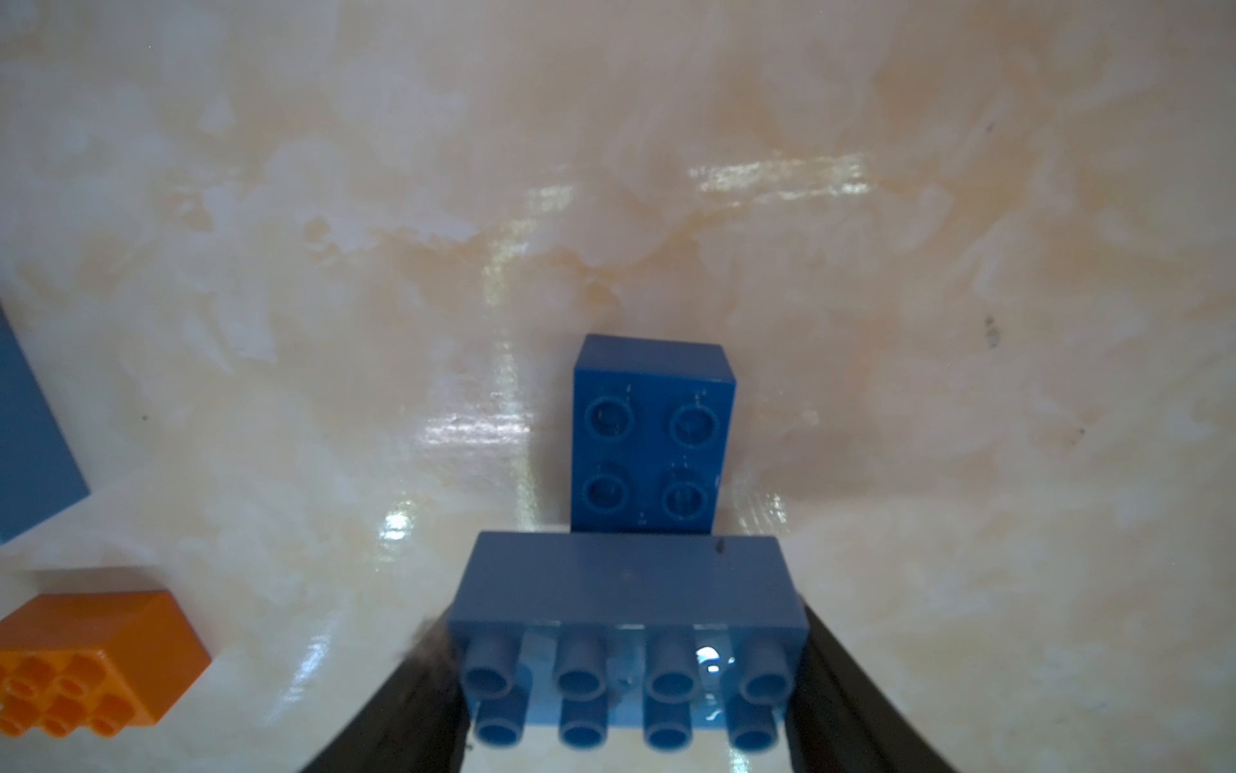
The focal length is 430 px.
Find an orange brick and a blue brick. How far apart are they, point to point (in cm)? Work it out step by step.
Orange brick: at (126, 650), depth ≈ 12.7 cm
Blue brick: at (654, 390), depth ≈ 8.0 cm
Offset in the image plane ≈ 16.8 cm
Depth offset = 12.7 − 8.0 = 4.7 cm
Distance = √(offset in the image plane² + depth offset²) = √(16.8² + 4.7²) = 17.4 cm
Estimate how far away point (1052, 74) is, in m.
0.081
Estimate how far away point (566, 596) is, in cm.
7.4
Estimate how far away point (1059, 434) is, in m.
0.105
